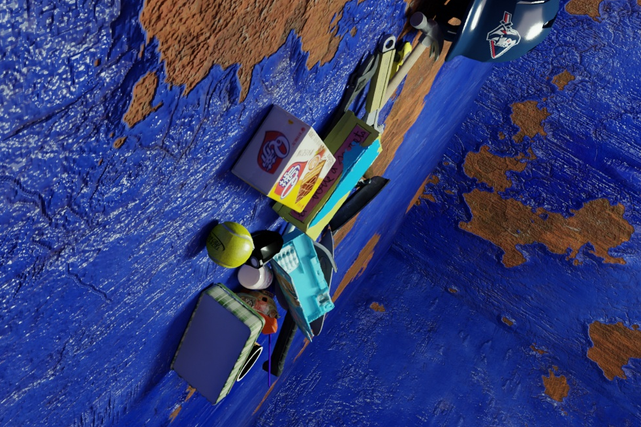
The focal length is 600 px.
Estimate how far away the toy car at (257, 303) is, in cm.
117.3
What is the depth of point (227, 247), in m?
0.820
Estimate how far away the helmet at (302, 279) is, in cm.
141.4
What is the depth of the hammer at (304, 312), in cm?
134.3
